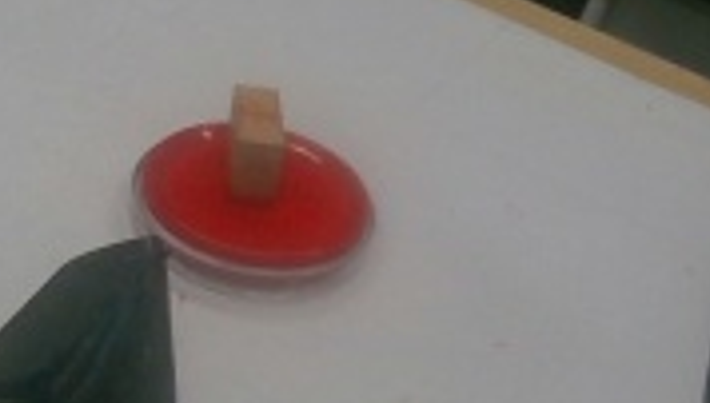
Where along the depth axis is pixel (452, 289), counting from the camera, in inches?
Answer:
11.6 inches
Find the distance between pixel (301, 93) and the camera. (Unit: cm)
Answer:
37.9 centimeters
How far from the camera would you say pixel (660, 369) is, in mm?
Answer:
289 millimeters
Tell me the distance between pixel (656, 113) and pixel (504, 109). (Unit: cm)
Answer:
9.4 centimeters
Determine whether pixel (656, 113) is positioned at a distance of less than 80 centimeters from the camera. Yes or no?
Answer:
Yes
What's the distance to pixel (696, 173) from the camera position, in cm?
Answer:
40.8 centimeters
